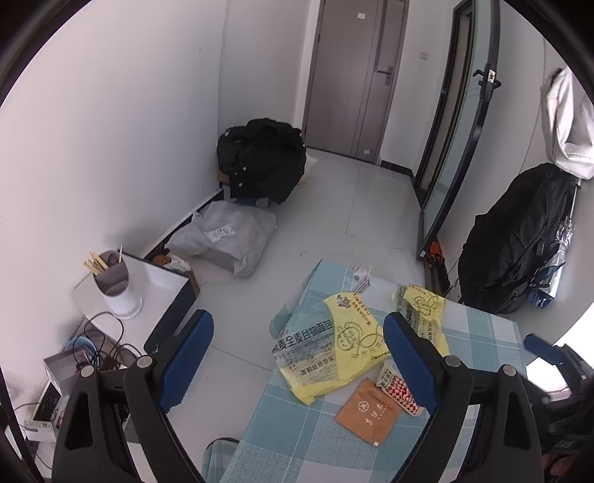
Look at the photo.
Estimate depth: the point at <307, 395>. In metres, please. Roughly 0.201 m
Let me know the depth of the point at <381, 201>. In metres, please. Roughly 1.542 m
Which is nearer in depth, the point at <256, 419> or the point at <450, 169>? The point at <256, 419>
What's the range from the camera to the point at <280, 429>, in metres? Roughly 0.179 m
What's the depth to the point at <419, 425>, in metres? Roughly 0.182 m
What's the depth to the point at <343, 342>, in metres? Roughly 0.245 m
